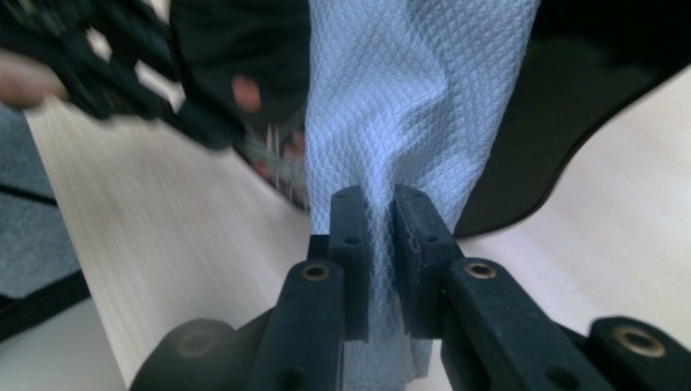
Along the viewing direction, how far away is the spot at pixel <70, 318>? Reply in plain English. The camera is 35.3 centimetres from the spot at pixel <70, 318>.
Is distance camera to the spot at pixel <655, 20> smaller than 20 centimetres? Yes.
How much more depth does the spot at pixel <268, 261> have than the spot at pixel <520, 153>? Reply in plain English. Estimated 9.3 centimetres.
Is the spot at pixel <654, 35> or is the spot at pixel <162, 30> the farther one from the camera? Reply in plain English. It's the spot at pixel <162, 30>.
The spot at pixel <162, 30> from the spot at pixel <248, 307>, distance? Reply in plain English. roughly 17.9 centimetres
Please report the distance between the lens and the spot at pixel <248, 307>. Reply in plain English. Around 24.6 centimetres.
